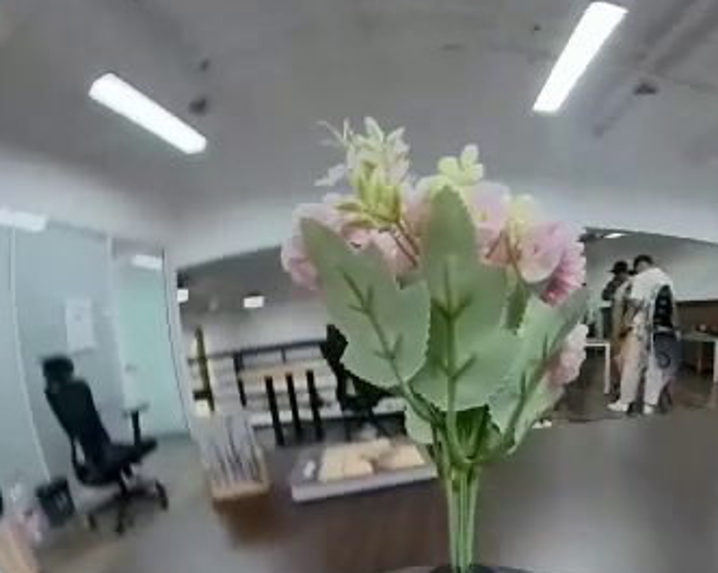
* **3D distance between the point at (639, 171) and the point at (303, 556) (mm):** 4836
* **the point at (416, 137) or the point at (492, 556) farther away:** point at (416, 137)
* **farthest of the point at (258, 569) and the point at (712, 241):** point at (712, 241)
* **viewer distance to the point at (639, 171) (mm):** 3221
